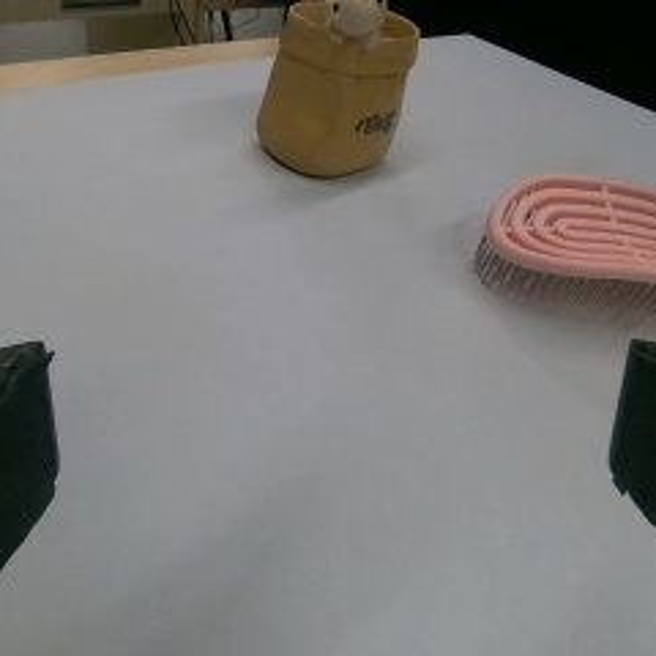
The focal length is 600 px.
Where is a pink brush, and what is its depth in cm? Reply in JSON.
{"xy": [591, 241], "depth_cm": 27.2}
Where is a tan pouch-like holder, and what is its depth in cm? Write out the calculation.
Position in the image: (329, 113)
Opposite edges: (273, 72), (399, 107)
Apparent size = √((399 - 273)² + (107 - 72)²) = 131 px
Physical size ≈ 7.3 cm
Depth = focal length · physical size / apparent size = 600 · 7.3 / 131 = 33.4 cm
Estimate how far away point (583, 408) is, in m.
0.23
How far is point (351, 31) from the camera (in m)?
0.29
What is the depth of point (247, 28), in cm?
221.5
